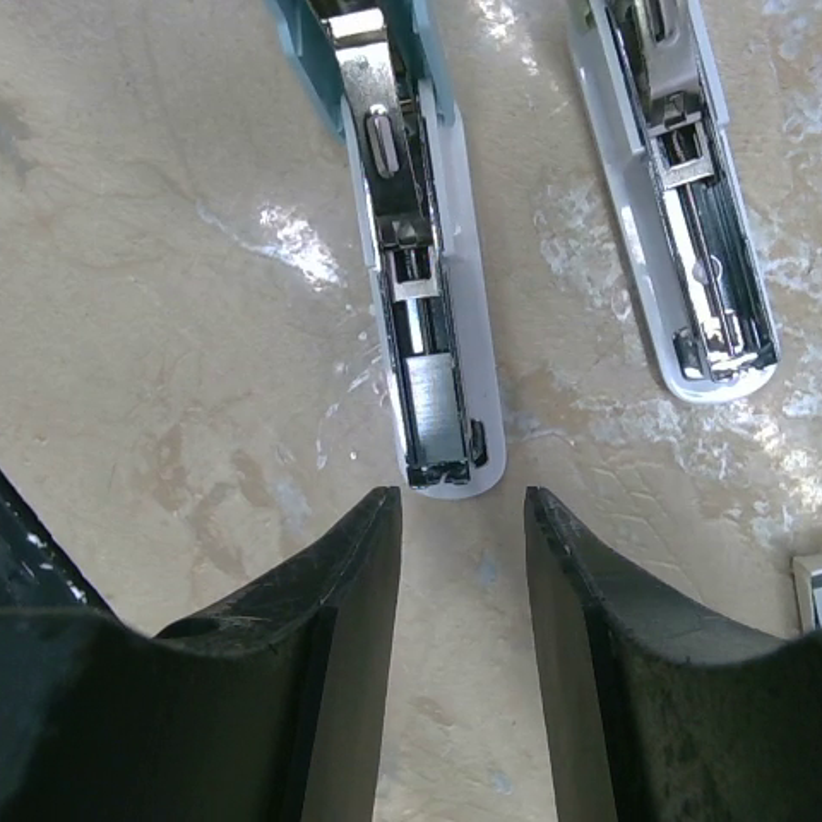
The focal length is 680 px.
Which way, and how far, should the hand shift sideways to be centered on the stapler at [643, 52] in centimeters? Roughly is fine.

4 centimeters to the right

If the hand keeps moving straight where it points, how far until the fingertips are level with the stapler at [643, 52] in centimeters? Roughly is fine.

roughly 6 centimeters

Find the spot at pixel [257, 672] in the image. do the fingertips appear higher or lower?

higher

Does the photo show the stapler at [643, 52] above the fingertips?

yes

